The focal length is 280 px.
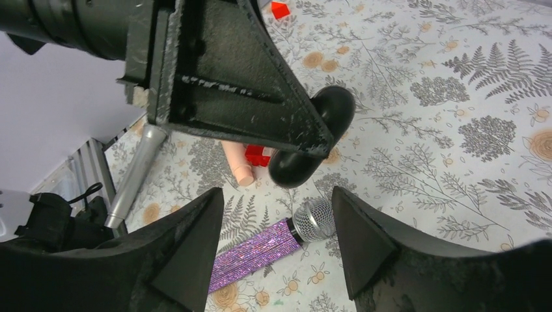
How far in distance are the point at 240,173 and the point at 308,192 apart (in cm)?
10.7

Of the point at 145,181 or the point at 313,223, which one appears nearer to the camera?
the point at 313,223

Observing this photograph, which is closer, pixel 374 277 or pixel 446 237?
pixel 374 277

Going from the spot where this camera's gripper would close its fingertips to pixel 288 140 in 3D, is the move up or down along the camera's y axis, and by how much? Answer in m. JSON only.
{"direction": "up", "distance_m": 0.027}

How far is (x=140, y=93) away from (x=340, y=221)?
10.6 cm

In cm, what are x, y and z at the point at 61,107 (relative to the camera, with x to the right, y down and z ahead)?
(-49.5, -11.8, 63.5)

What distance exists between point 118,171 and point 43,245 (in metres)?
0.215

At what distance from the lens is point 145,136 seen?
1.815ft

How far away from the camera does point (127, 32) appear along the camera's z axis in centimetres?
13.2

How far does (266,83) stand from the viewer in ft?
0.427

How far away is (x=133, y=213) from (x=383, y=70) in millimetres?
505

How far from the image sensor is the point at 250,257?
1.130 feet

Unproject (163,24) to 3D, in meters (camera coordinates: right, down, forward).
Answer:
(-0.047, -0.055, 0.114)

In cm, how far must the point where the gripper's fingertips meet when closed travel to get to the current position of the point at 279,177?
1.1

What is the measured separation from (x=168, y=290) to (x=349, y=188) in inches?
12.80

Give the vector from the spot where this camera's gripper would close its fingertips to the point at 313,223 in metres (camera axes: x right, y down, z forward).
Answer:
(0.041, 0.055, 0.174)

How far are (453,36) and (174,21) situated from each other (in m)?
0.452

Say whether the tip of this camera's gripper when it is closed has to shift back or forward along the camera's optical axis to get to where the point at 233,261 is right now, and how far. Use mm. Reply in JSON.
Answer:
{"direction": "forward", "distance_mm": 200}

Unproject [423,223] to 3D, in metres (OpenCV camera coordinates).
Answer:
(0.166, 0.074, 0.321)

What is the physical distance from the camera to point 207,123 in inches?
5.31

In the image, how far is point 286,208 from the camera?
400mm

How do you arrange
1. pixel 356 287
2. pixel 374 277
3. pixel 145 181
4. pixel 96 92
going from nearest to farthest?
1. pixel 374 277
2. pixel 356 287
3. pixel 145 181
4. pixel 96 92

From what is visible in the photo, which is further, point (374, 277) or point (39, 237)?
point (39, 237)

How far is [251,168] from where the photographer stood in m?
0.457

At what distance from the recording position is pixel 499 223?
0.292m

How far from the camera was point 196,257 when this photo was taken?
0.101 m

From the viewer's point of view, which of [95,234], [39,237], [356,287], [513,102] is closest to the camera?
[356,287]
